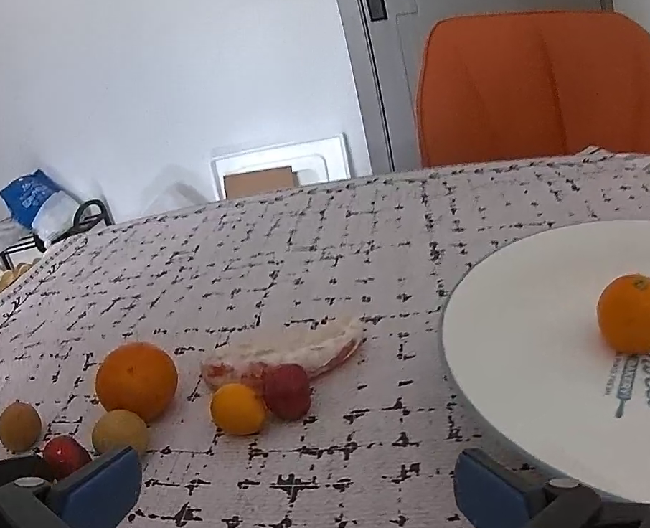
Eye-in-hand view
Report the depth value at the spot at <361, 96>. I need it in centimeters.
approximately 164.6 cm

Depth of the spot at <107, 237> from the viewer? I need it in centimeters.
approximately 56.9 cm

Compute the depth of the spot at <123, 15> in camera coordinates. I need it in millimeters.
approximately 1606 mm

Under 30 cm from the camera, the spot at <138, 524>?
yes

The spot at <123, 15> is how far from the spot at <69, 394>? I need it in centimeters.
approximately 170.1 cm

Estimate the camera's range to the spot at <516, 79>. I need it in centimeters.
approximately 71.9 cm

